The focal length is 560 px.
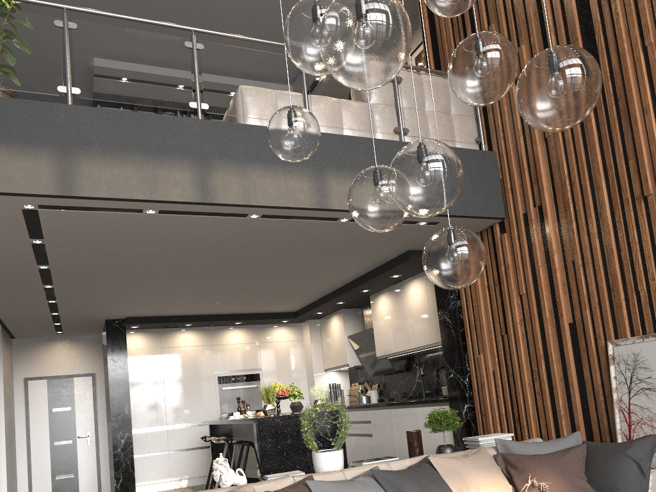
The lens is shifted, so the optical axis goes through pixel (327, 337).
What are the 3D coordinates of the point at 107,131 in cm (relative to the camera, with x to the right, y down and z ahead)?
(-141, -132, 359)

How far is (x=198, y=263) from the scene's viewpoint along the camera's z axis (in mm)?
5277

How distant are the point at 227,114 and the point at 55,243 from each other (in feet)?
5.37

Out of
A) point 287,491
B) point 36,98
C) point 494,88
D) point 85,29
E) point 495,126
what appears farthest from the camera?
point 36,98

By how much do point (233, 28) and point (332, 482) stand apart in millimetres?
6157

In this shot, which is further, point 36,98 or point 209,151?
point 36,98

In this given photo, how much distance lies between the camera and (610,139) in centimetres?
389

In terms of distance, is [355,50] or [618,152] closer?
[355,50]

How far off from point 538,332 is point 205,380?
17.1ft

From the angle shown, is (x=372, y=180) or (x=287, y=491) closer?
(x=372, y=180)

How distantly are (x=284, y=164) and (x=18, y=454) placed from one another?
258 inches

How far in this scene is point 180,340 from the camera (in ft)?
27.1

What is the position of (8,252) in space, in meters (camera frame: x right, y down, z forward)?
(-2.50, -0.66, 4.40)

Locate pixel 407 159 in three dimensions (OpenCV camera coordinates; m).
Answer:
(0.24, -0.53, 1.69)

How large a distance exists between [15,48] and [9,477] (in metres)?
5.72

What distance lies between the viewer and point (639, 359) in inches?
146

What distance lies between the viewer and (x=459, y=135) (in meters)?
4.87

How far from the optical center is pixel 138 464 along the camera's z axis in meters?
7.79

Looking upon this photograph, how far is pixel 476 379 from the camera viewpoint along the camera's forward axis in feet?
17.5

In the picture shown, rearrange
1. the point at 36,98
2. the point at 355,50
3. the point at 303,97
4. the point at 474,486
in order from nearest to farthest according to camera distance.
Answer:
the point at 355,50, the point at 474,486, the point at 303,97, the point at 36,98

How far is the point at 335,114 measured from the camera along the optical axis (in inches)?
173

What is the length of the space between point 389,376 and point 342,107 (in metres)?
4.15

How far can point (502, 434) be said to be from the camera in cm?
435
